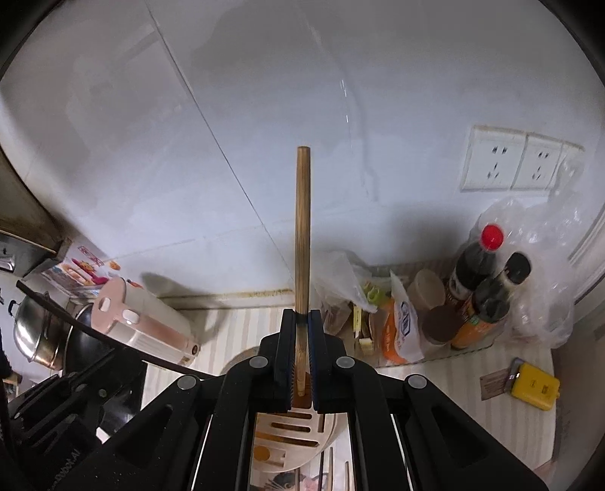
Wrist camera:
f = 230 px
I want to know how far the slotted wooden utensil holder seen at (291, 431) is from the camera.
=> 18.3 centimetres.
How far is the wooden utensil handle seen at (303, 227) from me, looking through this camera?
=> 11.4 centimetres.
Estimate the distance from the camera to the spot at pixel (321, 153).
=> 21.7 centimetres.
What's the distance to the spot at pixel (151, 129) from the camera position?
=> 18.3 centimetres.
How far away from the viewer does the spot at pixel (336, 60) sit?
=> 13.7 centimetres.
How far is it from the wooden utensil handle seen at (303, 227) over to the spot at pixel (205, 130)?
=> 16.6 centimetres.
